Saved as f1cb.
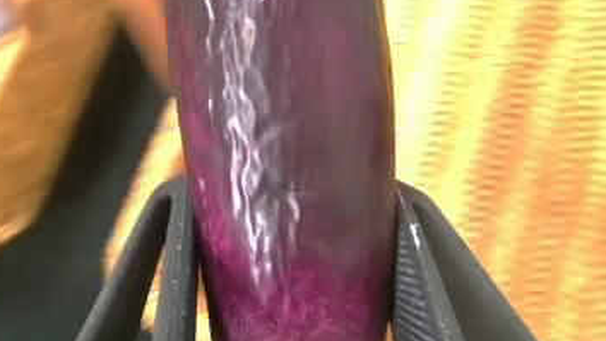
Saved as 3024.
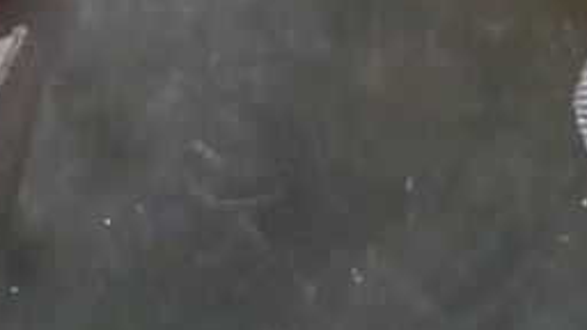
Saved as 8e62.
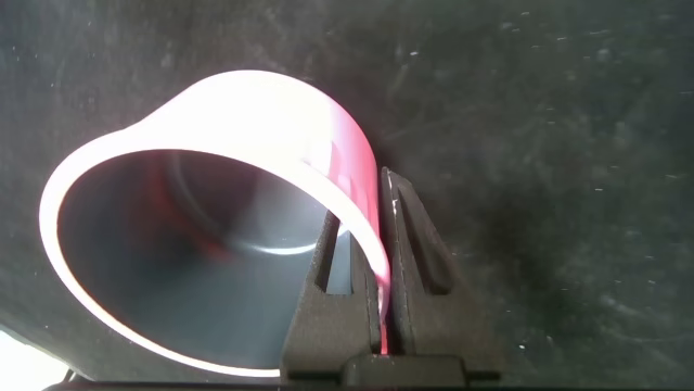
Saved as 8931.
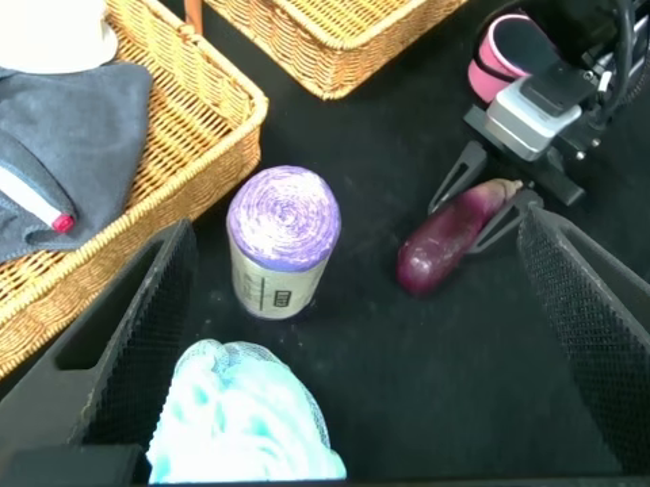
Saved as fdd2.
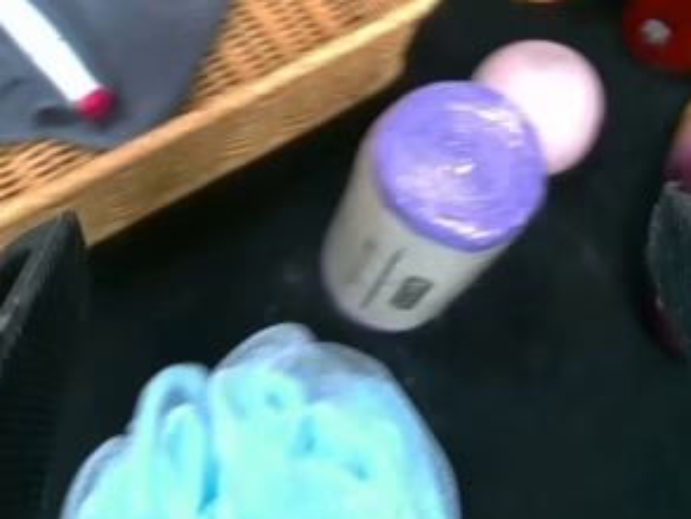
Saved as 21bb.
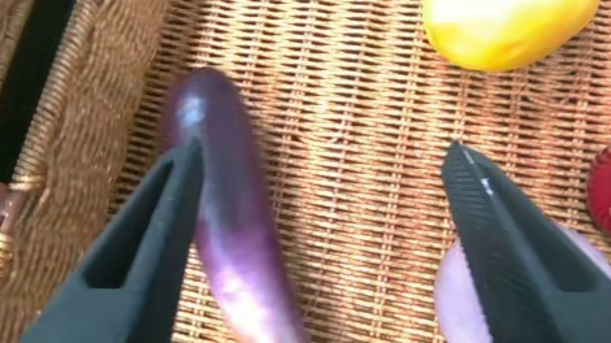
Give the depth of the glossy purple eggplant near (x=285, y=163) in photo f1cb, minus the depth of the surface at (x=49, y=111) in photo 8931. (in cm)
-22.6 cm
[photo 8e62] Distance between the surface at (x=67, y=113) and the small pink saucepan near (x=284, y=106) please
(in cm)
about 17.4 cm
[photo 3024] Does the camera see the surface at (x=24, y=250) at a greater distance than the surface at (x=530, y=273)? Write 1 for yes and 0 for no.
1
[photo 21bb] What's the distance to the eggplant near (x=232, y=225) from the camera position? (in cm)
about 18.6 cm
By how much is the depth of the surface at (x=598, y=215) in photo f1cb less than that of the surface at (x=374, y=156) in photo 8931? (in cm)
15.3 cm
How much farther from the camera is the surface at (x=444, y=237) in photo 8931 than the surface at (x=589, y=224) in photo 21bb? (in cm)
12.3 cm
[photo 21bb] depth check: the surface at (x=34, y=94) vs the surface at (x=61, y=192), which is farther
the surface at (x=34, y=94)
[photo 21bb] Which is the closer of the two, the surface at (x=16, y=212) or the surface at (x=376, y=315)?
the surface at (x=16, y=212)
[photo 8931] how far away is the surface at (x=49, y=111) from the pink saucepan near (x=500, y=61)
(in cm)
about 39.4 cm
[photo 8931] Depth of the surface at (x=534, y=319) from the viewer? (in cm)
about 37.2 cm
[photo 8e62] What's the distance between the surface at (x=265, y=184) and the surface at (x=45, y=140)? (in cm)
about 16.7 cm
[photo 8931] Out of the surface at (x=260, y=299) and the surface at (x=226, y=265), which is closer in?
the surface at (x=260, y=299)
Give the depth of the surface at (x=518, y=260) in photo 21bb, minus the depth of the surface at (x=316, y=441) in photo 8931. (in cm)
-13.2 cm
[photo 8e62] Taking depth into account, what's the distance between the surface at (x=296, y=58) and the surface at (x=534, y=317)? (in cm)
about 15.3 cm
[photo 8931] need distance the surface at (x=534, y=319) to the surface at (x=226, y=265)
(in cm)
about 26.0 cm
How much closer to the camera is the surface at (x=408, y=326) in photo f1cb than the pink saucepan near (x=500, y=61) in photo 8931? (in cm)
31.4 cm
